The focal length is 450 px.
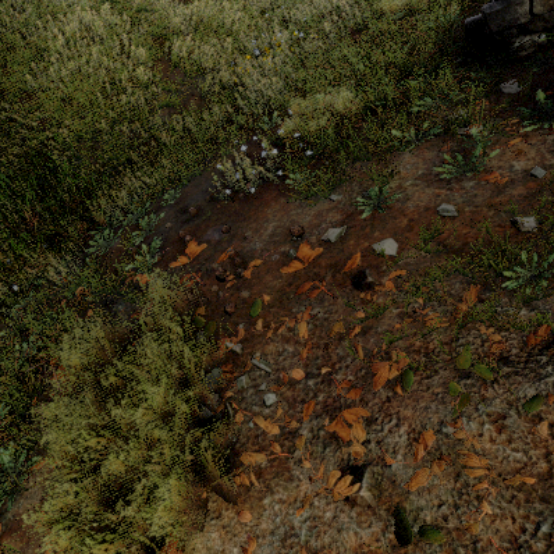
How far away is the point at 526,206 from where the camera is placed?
190 centimetres

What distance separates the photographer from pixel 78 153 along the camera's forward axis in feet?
13.2

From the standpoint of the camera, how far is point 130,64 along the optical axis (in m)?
4.16

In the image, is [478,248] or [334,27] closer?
[478,248]

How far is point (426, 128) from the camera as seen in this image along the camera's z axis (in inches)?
99.0

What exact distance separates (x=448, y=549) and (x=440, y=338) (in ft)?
2.19

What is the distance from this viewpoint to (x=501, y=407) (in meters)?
1.39

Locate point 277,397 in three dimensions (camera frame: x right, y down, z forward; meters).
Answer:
(0.00, 0.48, 1.73)

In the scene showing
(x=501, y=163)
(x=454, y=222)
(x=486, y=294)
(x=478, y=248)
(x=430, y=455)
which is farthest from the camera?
(x=501, y=163)

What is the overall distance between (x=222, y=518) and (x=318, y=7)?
519 cm

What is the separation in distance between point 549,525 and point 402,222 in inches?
52.3

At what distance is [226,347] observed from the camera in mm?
1936

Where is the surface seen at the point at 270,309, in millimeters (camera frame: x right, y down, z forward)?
(-35, 158, 2087)

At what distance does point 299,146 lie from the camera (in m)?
3.04

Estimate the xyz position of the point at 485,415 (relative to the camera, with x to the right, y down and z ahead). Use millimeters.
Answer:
(633, 428, 1391)

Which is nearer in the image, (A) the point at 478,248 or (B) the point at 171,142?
(A) the point at 478,248

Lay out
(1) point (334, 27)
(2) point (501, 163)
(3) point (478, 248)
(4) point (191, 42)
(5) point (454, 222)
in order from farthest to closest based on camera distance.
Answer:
(4) point (191, 42) > (1) point (334, 27) > (2) point (501, 163) > (5) point (454, 222) > (3) point (478, 248)

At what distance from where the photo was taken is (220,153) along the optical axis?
362cm

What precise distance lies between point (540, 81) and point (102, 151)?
337 centimetres

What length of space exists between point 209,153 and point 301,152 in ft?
3.02

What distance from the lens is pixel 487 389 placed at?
1443 mm

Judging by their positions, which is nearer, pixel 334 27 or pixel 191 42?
pixel 334 27

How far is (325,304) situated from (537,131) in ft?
4.28
